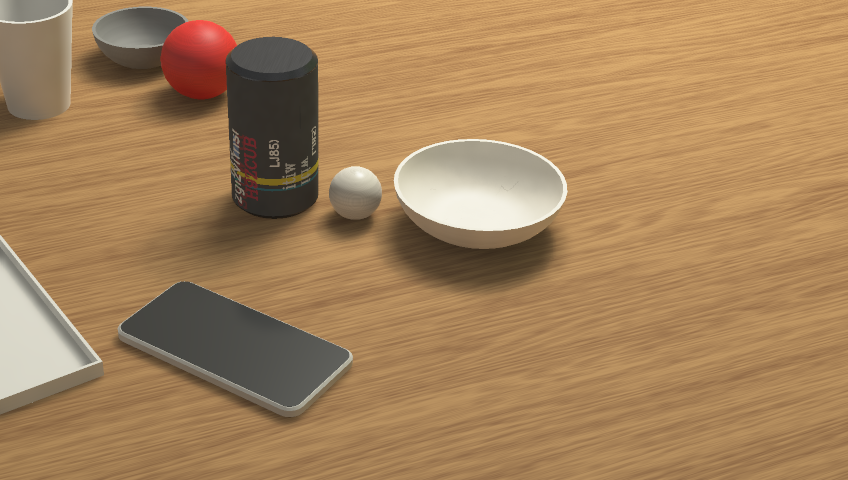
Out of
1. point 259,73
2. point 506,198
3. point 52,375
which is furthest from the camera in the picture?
point 506,198

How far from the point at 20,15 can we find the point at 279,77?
305 mm

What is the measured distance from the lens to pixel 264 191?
1009 millimetres

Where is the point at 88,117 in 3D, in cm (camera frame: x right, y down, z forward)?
(-28.0, -10.2, 114.3)

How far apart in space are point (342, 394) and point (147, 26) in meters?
0.53

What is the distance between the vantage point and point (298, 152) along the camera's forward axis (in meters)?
1.00

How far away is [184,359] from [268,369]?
0.06m

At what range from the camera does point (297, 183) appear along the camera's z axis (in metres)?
1.01

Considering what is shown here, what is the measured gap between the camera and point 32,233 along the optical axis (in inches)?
39.32

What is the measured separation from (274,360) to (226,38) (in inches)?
14.67

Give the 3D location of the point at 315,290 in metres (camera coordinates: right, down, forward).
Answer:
(-0.076, 0.035, 0.955)

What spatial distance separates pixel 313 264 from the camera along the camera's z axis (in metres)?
0.98

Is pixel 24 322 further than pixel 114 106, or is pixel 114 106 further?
pixel 114 106

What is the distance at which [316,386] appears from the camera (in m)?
0.86

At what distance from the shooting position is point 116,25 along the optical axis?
1.24 m

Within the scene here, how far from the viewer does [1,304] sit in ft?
3.03

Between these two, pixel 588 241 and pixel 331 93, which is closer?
pixel 588 241
